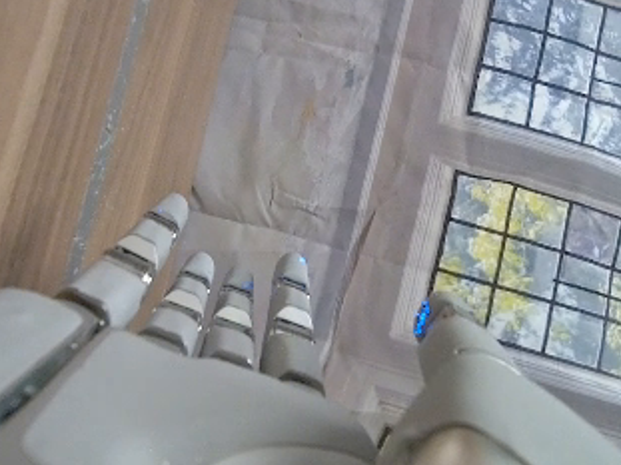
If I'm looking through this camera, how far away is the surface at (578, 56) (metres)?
0.577 metres.

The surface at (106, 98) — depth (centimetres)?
23.7 centimetres.

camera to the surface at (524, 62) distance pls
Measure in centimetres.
56.6 centimetres.

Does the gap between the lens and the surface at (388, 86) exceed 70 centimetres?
No.

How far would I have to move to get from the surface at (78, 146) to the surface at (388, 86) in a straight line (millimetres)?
407 millimetres.

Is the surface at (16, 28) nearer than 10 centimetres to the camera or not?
No.

